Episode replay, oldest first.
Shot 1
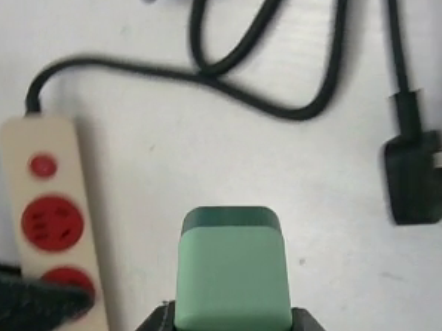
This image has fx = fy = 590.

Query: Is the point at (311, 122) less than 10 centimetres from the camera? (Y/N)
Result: N
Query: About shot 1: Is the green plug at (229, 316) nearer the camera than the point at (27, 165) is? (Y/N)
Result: Y
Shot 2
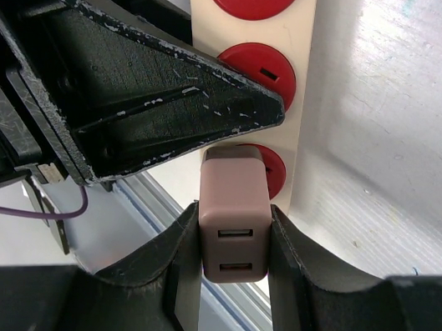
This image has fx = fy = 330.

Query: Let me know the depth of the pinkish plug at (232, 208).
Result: 12.1 centimetres
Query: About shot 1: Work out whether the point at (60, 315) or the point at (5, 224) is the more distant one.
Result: the point at (5, 224)
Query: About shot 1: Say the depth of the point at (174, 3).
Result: 33.5 centimetres
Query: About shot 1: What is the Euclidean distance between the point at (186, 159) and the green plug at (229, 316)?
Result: 21.8 centimetres
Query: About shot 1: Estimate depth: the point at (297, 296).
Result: 30.2 centimetres
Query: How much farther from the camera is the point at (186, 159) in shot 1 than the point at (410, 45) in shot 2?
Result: 22.0 centimetres
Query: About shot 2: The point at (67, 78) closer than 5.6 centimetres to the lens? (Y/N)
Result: N
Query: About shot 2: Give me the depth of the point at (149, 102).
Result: 12.5 centimetres
